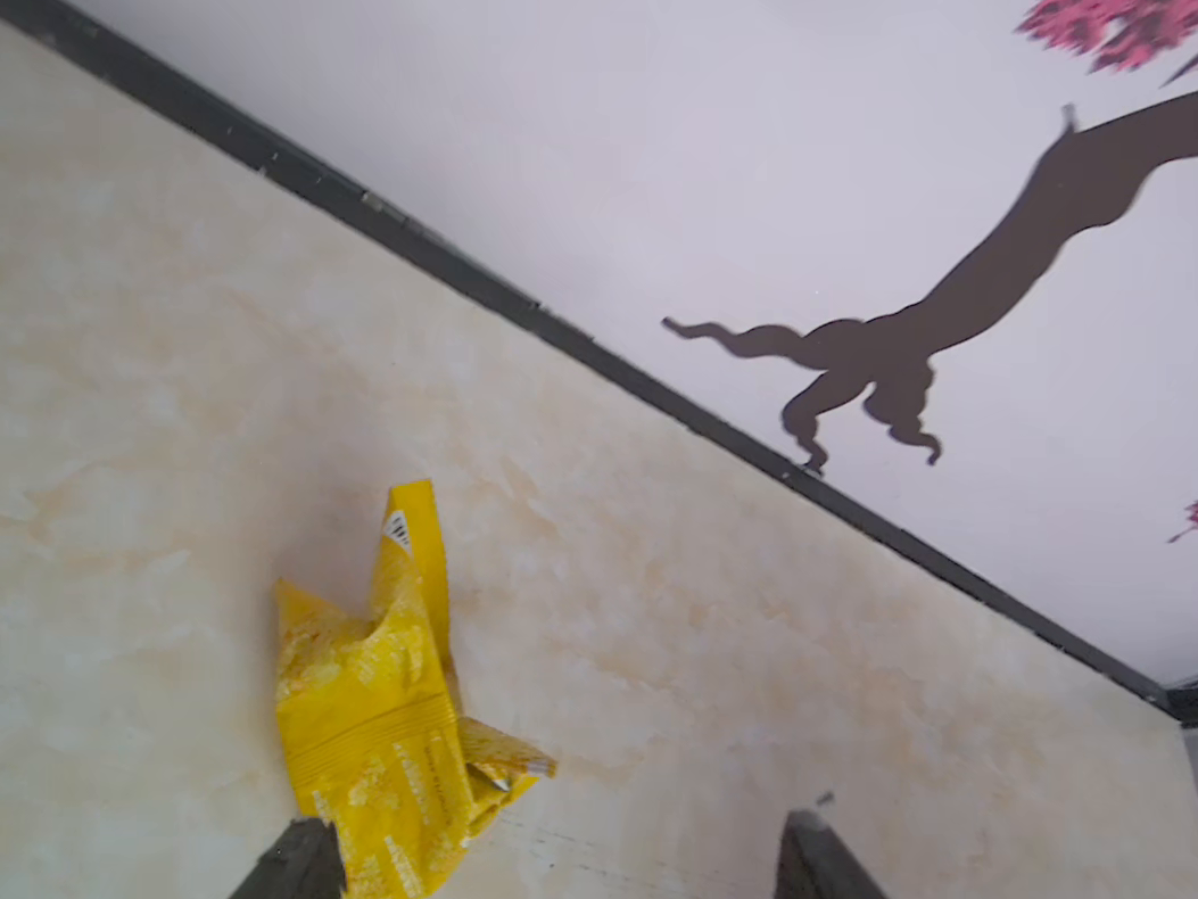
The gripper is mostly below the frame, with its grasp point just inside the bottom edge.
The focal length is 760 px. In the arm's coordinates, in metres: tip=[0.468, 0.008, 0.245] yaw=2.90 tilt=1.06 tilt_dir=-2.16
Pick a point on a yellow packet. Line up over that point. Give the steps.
Yellow packet: at (396, 768)
Where the gripper would land: (192, 873)
Gap right in the image: about 0.049 m
Gap up in the image: about 0.030 m
Image right, in the arm's axes = (cos(yaw), sin(yaw)) = (cos(2.90), sin(2.90)) = (-0.971, 0.239)
Image up, in the arm's axes = (-sin(yaw), cos(yaw)) = (-0.239, -0.971)
Move = gap right * image right + gap up * image up = 0.049 * (-0.971, 0.239) + 0.030 * (-0.239, -0.971) = (-0.055, -0.017) m
Target = tip + move = (0.468, 0.008) + (-0.055, -0.017) = (0.413, -0.009) m
Distance to move = sqrt((-0.055)^2 + (-0.017)^2) = 0.058 m
Lined up already (within 0.02 m)? 0.058 >= 0.02, so no
